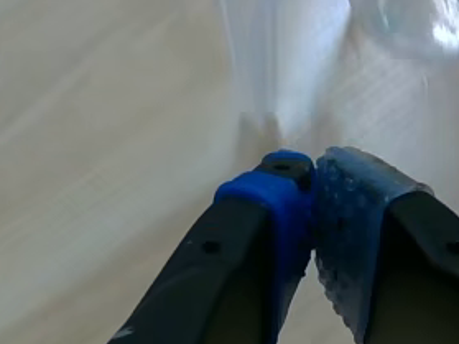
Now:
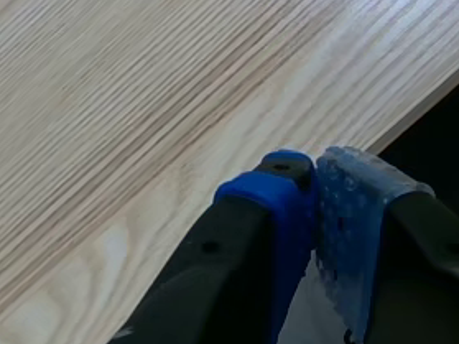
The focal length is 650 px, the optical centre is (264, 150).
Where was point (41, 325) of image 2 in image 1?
out of view
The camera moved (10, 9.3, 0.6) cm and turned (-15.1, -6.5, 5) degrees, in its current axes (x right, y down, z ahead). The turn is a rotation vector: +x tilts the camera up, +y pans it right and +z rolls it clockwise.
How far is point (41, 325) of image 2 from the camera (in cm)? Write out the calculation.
Same point in image 1: out of view, so can't triangulate
Estimated depth ~ 21.0 cm
